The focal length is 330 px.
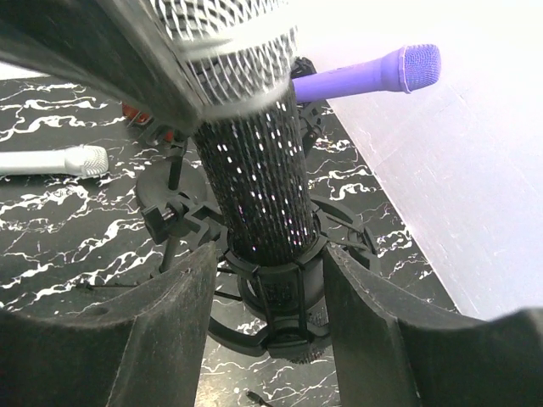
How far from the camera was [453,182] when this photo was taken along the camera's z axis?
0.591 meters

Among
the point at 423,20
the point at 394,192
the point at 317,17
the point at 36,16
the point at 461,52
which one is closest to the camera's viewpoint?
the point at 36,16

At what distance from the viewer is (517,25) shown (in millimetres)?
456

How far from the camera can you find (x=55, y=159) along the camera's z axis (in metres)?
0.479

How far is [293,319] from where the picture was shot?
17.1cm

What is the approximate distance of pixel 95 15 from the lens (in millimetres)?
77

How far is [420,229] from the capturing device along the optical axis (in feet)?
2.205

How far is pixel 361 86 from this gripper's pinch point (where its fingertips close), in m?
0.302

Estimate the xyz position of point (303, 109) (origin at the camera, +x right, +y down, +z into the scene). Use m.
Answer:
(0.041, -0.127, 0.434)

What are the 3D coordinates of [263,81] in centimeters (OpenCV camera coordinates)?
(-0.2, -3.4, 9.1)

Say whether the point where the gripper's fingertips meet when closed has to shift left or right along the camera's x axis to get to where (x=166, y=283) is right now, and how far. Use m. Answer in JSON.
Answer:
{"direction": "left", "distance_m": 0.029}

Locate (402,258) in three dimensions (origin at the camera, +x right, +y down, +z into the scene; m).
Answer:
(0.257, 0.101, 0.651)

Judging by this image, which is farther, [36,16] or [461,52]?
[461,52]

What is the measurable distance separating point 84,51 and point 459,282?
702 mm

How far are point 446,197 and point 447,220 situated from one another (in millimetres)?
44

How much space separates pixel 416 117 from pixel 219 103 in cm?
61.5

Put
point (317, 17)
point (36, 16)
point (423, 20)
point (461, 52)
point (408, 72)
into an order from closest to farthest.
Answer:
1. point (36, 16)
2. point (408, 72)
3. point (461, 52)
4. point (423, 20)
5. point (317, 17)

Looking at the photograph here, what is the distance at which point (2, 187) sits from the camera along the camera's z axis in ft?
1.552

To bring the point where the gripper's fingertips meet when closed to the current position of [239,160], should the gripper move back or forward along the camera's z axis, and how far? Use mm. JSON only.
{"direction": "back", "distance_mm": 35}

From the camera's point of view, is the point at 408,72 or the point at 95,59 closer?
the point at 95,59

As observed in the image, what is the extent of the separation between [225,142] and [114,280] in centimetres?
43.2

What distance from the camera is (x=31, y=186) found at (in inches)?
19.20

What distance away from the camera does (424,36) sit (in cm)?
56.3

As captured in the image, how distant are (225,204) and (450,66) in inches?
22.18

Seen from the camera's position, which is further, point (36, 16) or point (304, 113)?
point (304, 113)

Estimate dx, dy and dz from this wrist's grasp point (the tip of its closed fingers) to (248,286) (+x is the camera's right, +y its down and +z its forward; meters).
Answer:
(-0.011, 0.023, 0.031)

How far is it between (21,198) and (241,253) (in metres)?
0.472
